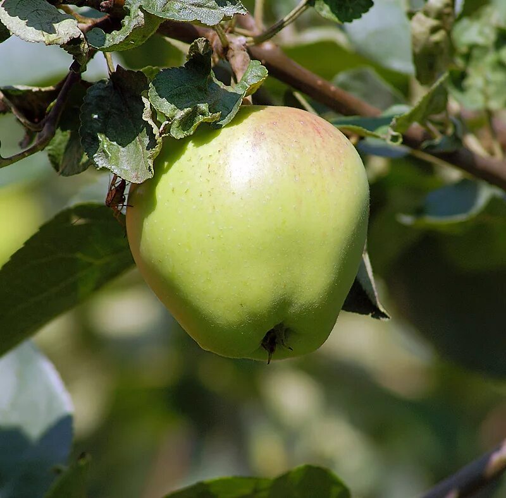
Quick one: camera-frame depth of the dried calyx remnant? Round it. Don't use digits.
Thirty-six centimetres
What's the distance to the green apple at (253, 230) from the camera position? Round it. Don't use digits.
Thirty-three centimetres
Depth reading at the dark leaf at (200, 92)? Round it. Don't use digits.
Thirty-five centimetres
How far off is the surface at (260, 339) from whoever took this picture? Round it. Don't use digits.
Thirty-five centimetres
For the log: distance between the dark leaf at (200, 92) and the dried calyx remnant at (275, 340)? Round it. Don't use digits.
Eight centimetres
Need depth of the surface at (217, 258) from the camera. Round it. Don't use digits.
Thirty-three centimetres
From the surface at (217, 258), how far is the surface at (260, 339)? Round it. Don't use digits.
Three centimetres
